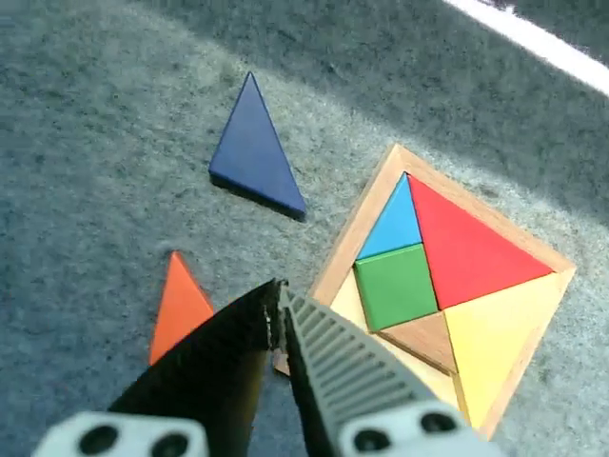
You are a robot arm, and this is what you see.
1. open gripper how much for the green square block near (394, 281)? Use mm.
I'd estimate 35 millimetres.
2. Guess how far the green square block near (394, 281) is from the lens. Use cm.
Close to 20 centimetres.
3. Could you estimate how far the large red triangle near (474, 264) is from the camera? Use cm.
Its depth is about 21 centimetres.
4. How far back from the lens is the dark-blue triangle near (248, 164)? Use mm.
Somewhere near 187 millimetres.
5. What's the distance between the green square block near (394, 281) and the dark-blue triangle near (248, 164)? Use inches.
It comes to 3 inches.
